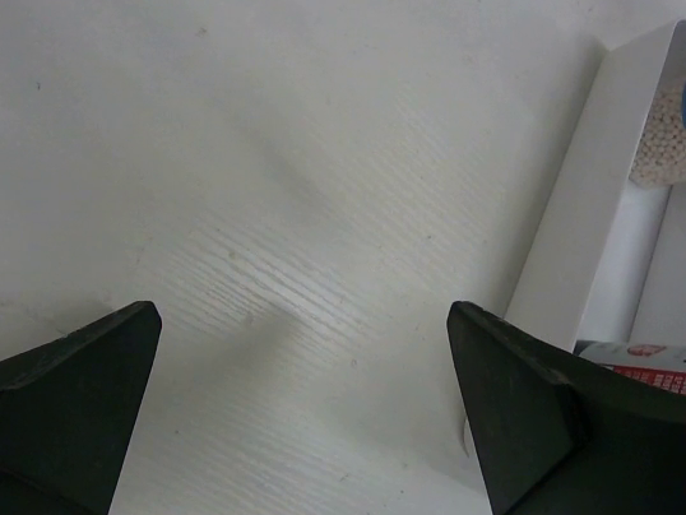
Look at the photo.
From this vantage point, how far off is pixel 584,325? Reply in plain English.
Judging by eye, pixel 584,325 is 28.0 cm from the camera.
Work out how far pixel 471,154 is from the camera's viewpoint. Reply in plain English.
Pixel 471,154 has a depth from the camera of 25.2 cm.
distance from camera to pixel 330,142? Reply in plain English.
The range from the camera to pixel 330,142 is 21.3 cm.
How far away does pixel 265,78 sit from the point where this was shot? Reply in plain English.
Along the camera's viewing axis, pixel 265,78 is 20.0 cm out.
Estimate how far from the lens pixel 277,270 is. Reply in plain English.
Looking through the camera, pixel 277,270 is about 19.4 cm away.
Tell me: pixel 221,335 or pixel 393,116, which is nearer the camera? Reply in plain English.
In the comparison between pixel 221,335 and pixel 393,116, the closer to the camera is pixel 221,335.
